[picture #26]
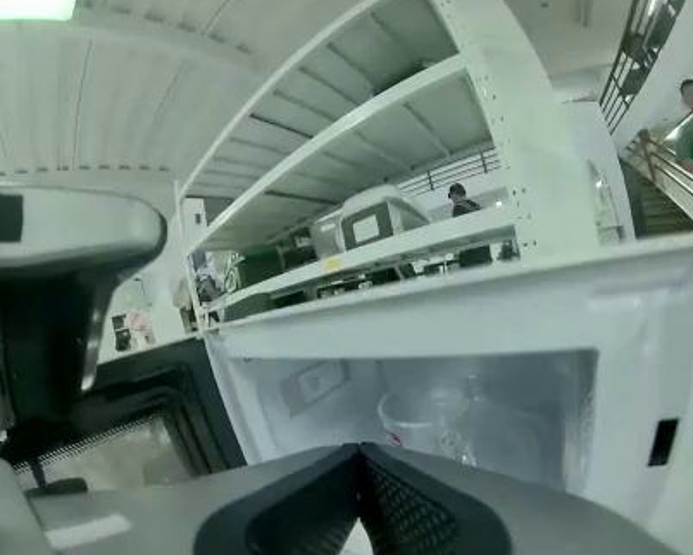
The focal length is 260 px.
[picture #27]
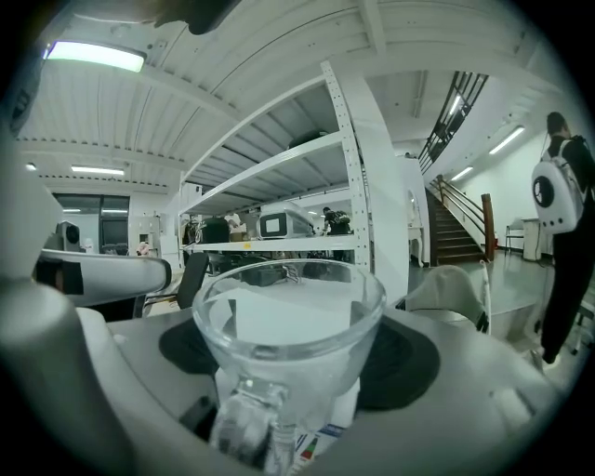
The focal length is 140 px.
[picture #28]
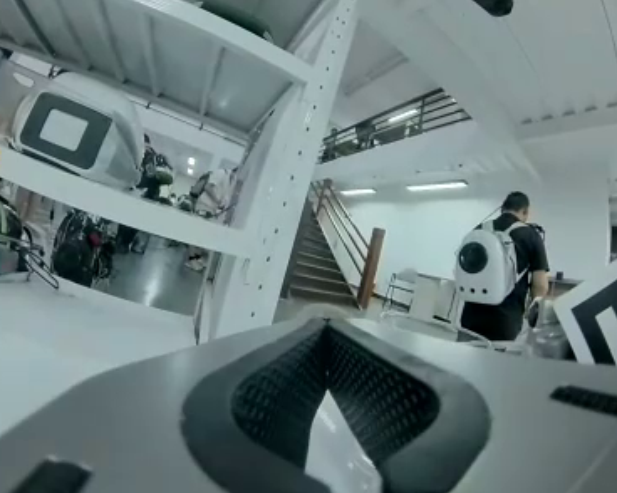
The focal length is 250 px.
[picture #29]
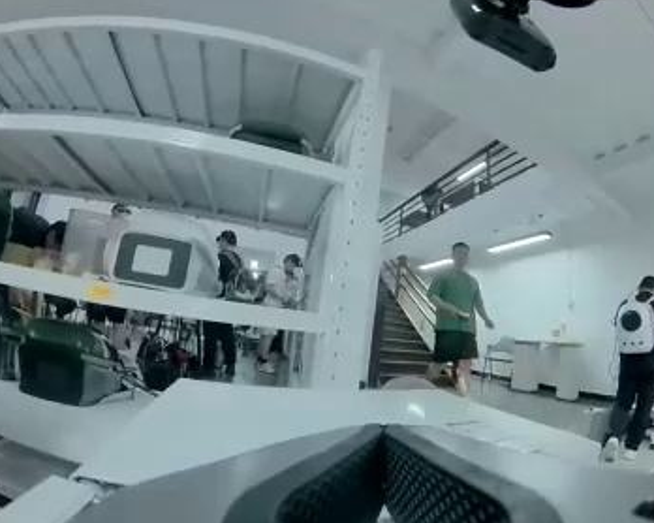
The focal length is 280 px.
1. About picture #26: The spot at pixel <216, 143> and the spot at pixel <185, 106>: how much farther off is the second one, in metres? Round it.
0.7 m
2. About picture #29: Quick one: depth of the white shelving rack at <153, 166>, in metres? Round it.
0.9 m
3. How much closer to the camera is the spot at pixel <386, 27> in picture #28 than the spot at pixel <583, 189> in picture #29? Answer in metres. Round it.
0.9 m
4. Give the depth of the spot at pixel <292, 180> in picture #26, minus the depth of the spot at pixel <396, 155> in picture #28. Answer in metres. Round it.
-2.6 m
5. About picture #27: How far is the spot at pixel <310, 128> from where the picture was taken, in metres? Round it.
0.9 m
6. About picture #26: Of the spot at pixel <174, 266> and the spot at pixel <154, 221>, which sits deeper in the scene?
The spot at pixel <174, 266>
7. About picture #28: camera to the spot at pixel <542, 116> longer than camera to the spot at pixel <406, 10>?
Yep
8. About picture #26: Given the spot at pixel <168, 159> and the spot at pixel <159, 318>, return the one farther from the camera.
The spot at pixel <159, 318>
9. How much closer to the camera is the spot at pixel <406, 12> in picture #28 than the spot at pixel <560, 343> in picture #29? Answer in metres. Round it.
1.6 m
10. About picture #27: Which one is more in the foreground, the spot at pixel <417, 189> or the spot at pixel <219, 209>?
The spot at pixel <219, 209>
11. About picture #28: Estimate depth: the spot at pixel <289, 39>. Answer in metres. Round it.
0.9 m
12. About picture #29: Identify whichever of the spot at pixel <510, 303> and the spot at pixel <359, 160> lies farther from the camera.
The spot at pixel <510, 303>
